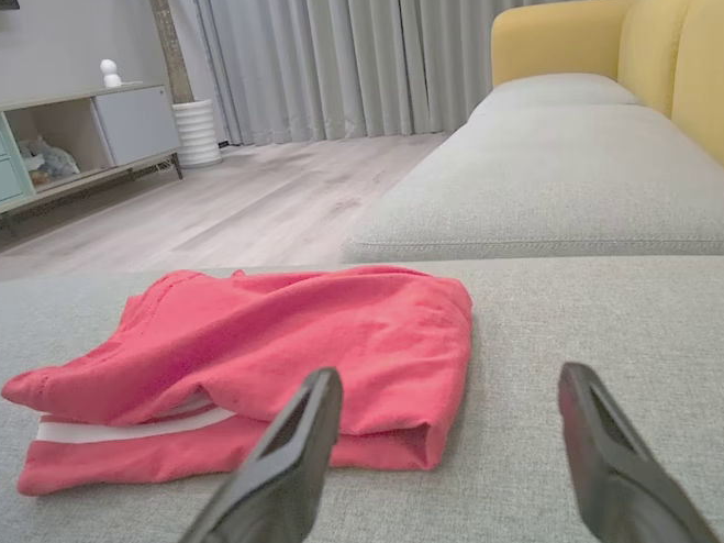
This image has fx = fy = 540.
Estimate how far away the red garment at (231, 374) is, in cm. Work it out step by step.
Physical span: about 21.6 cm
Edge pixels: (2, 390), (468, 359)
Span in the image = sqrt((468 - 2)^2 + (390 - 359)^2) = 467 px
Distance from the camera = focal length * physical span / span in the image = 540 * 21.6 / 467 = 25.0 cm
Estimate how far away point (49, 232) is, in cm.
221.2
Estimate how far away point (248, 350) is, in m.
0.266
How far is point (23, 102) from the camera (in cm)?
207.6
